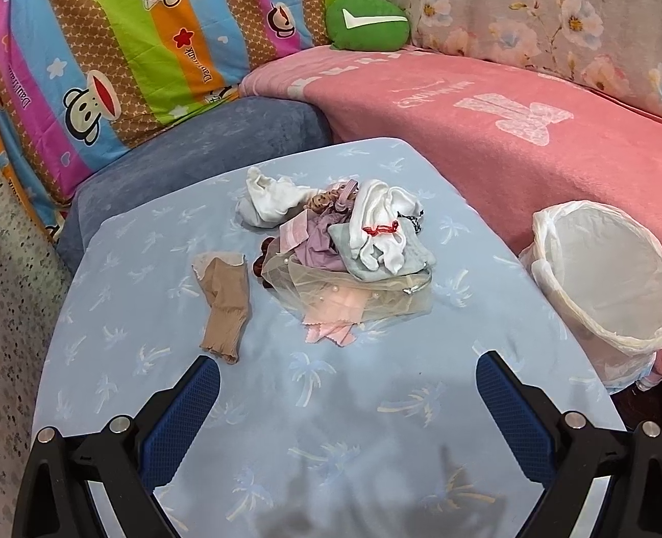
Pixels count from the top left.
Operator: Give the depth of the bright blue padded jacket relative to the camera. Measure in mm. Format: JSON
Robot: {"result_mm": null}
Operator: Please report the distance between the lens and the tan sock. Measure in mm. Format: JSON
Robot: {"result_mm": 307}
